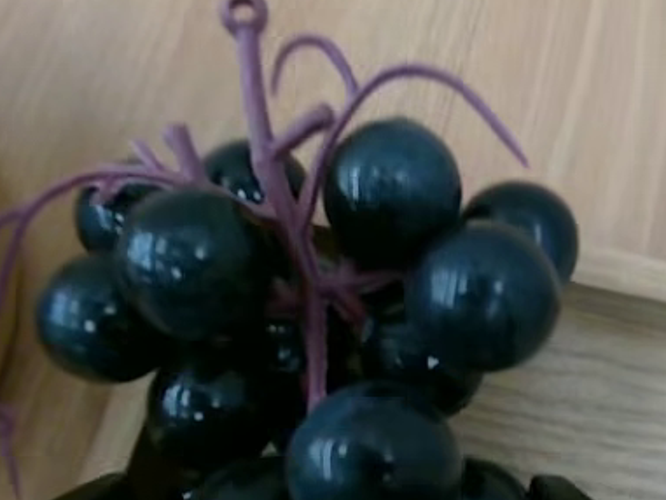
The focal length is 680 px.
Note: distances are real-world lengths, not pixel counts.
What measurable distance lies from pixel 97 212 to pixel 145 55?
0.318ft

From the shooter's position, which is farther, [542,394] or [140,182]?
[542,394]

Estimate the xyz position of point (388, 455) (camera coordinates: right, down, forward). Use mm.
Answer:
(6, 23, 75)

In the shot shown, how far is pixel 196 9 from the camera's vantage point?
19.2cm

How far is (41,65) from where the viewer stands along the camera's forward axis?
194mm

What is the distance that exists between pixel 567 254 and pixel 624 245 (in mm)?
53

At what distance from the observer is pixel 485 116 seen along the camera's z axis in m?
0.165

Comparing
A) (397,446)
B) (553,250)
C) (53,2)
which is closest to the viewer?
(397,446)

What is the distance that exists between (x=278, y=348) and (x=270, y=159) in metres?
0.027

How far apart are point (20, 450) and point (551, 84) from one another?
0.150 meters

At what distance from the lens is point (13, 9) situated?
0.203 metres

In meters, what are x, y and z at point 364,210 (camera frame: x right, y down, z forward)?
(0.004, -0.005, 0.091)

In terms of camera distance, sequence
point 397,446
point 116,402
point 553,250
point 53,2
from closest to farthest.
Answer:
point 397,446, point 553,250, point 116,402, point 53,2

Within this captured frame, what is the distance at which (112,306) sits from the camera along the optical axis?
0.314 feet

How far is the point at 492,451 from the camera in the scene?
0.420ft

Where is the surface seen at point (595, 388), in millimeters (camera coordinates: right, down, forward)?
(52, 28, 129)

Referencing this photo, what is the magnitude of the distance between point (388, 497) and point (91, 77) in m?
0.153

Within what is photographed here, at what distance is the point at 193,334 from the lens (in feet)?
0.297

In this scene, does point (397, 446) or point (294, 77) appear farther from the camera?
point (294, 77)

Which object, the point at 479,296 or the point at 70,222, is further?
the point at 70,222

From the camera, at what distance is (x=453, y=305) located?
0.086 metres

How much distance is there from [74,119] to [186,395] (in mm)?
114

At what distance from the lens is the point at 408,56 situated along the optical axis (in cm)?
17.6
